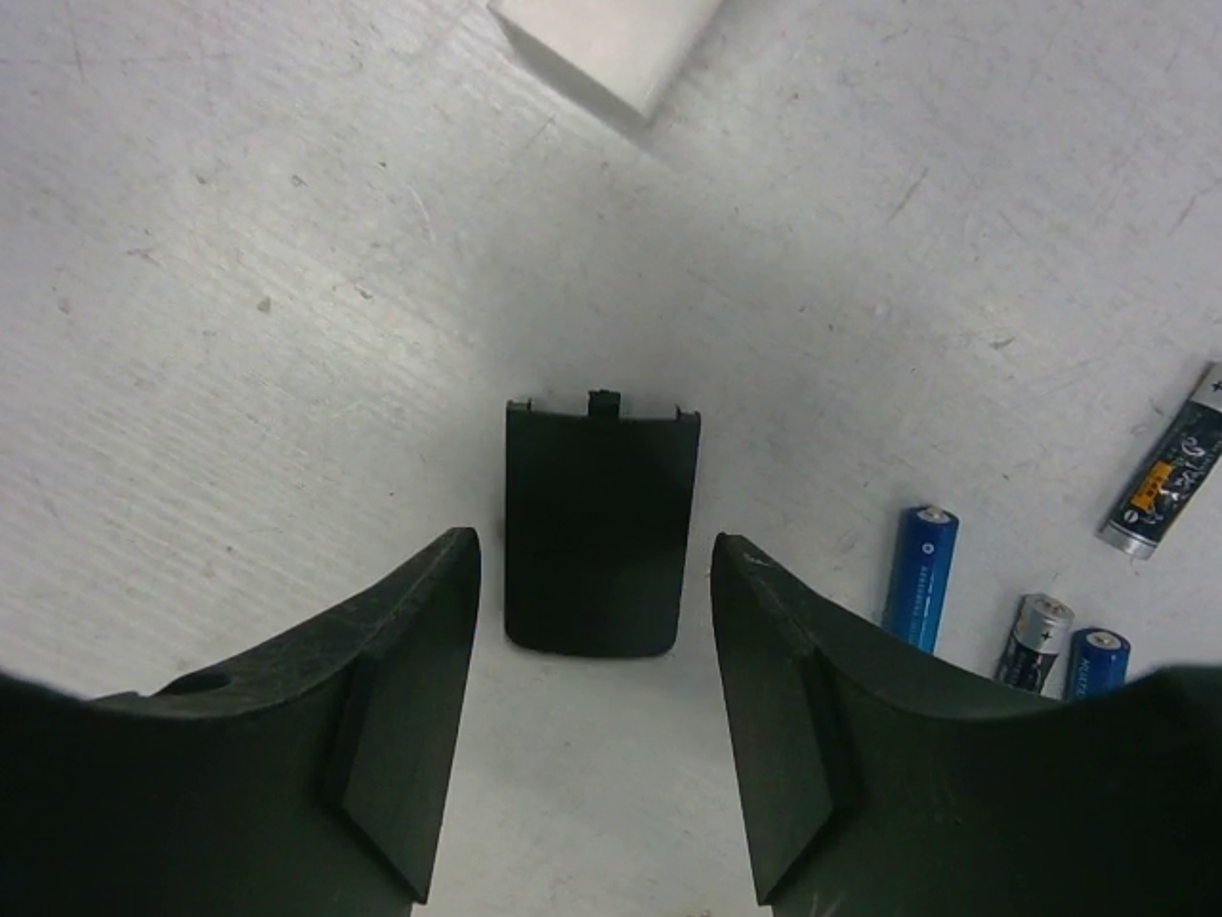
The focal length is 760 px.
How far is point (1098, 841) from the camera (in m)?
0.041
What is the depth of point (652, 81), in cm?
11.1
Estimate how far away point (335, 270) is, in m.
0.144
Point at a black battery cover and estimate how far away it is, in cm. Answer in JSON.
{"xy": [598, 516], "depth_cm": 13.6}
